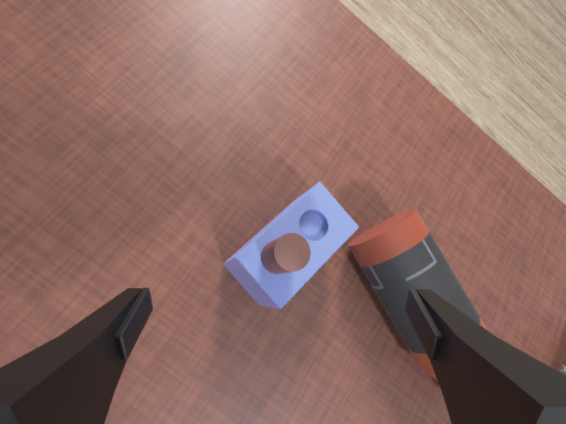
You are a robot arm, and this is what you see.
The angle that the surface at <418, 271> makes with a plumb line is 70°.
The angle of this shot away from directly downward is 22°.
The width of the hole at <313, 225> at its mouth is 0.7 in.
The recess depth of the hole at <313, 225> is 0.2 in.
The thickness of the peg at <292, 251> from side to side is 0.7 in.
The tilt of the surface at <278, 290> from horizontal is 0°.
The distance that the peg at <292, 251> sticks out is 1.0 in.
